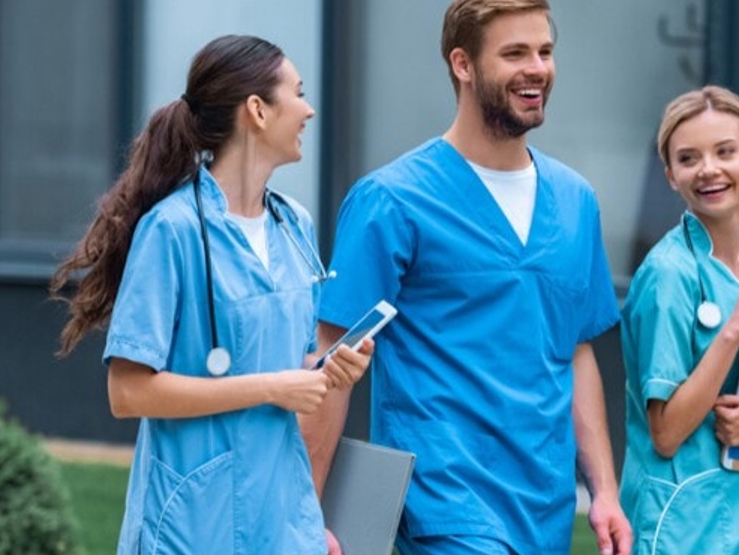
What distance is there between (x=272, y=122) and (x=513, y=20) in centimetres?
72

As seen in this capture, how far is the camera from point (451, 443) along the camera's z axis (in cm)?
773

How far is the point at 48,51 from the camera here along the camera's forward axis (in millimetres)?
21641

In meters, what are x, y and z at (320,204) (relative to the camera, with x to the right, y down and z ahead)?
(-0.28, -0.42, 20.28)

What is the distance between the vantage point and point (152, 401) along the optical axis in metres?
7.04

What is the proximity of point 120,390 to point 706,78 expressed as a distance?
11.8m

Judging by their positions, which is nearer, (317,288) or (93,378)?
(317,288)

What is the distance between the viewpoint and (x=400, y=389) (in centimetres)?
784

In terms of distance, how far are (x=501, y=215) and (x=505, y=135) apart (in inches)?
7.2

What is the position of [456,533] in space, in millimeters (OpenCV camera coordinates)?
(187, 551, 7657)

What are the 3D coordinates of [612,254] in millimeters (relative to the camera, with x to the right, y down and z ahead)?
(1309, -125, 19150)

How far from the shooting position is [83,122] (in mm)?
21544

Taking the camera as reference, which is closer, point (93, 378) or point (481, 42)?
point (481, 42)

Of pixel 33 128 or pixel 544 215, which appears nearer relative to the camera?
pixel 544 215

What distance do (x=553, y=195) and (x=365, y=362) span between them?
104cm

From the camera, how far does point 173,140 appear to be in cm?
739

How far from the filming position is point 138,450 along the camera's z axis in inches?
288

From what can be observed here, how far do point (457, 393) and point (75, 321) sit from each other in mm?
862

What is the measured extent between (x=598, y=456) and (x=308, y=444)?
753 mm

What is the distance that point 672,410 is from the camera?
7790 mm

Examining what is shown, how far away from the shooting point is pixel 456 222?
7.92 metres
